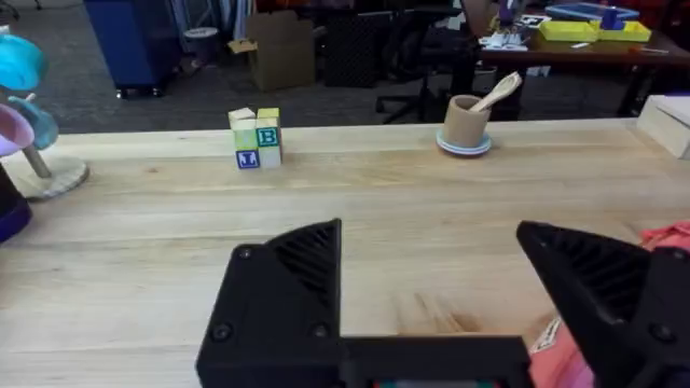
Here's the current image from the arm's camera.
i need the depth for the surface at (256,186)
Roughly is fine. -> 0.5 meters
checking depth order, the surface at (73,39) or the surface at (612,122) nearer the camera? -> The surface at (612,122)
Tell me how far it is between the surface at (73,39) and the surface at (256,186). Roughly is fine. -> 5.3 meters
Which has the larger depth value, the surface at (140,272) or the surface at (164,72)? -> The surface at (164,72)
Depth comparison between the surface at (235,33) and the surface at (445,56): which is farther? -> The surface at (235,33)
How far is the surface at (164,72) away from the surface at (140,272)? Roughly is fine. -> 3.3 meters
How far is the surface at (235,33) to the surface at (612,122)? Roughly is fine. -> 3.8 meters
